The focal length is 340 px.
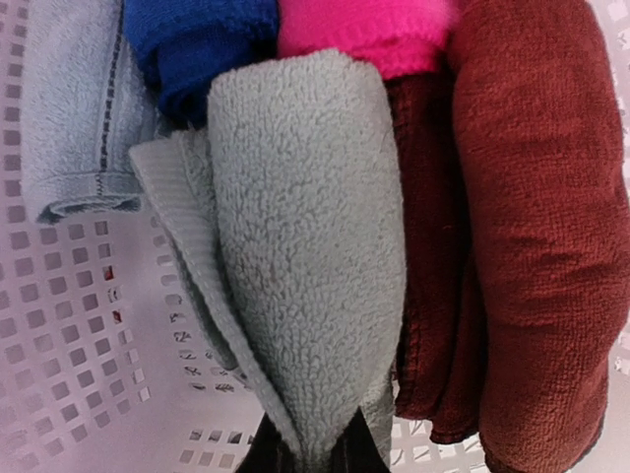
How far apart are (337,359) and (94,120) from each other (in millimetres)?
94

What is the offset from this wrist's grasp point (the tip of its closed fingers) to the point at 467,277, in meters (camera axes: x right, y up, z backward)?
(0.049, 0.037, -0.005)

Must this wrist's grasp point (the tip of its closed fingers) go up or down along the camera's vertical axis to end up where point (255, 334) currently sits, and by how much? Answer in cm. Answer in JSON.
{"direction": "up", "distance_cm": 3.0}

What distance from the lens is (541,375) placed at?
0.067m

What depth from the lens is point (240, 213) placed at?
0.231 ft

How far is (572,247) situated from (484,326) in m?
0.042

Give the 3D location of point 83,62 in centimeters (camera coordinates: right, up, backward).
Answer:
(-7.2, 5.3, -8.0)

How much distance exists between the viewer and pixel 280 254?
2.70 inches

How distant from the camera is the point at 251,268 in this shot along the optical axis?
7.0 cm

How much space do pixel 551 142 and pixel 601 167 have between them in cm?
1.6

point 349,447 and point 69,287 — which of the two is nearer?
point 349,447

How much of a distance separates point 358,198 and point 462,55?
0.047 metres

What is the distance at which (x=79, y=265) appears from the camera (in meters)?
0.121

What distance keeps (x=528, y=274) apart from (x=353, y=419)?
56 mm

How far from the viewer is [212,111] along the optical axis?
75 mm

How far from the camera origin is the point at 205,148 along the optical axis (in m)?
0.087

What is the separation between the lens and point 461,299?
10.1cm

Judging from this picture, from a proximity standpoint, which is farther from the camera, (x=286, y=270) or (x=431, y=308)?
(x=431, y=308)

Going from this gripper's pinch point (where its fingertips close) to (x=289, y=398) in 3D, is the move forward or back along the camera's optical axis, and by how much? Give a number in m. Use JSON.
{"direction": "back", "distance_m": 0.028}

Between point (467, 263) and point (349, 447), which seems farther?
point (467, 263)

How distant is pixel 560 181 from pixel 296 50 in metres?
0.073

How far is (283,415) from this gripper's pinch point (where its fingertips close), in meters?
0.032

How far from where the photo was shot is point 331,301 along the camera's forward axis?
6.8 centimetres

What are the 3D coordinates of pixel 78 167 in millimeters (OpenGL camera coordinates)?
(-68, 19, -80)

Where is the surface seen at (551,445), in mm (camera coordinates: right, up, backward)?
(65, -58, -62)
